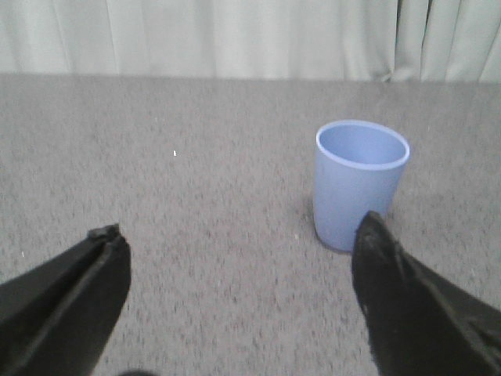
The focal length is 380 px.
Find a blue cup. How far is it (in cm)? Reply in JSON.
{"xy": [360, 182], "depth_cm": 30.9}
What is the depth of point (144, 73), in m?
0.741
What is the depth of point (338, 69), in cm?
75.1
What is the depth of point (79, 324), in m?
0.080
